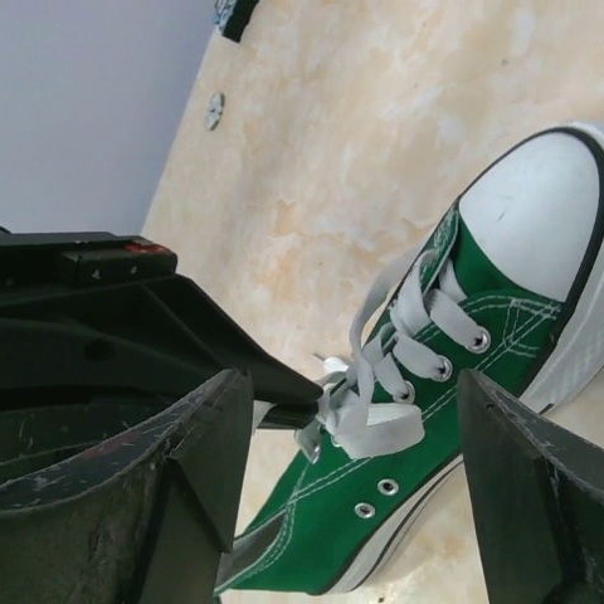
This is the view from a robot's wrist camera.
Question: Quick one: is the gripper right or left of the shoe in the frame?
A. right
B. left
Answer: B.

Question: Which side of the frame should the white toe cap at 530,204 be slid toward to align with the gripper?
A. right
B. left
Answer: B.

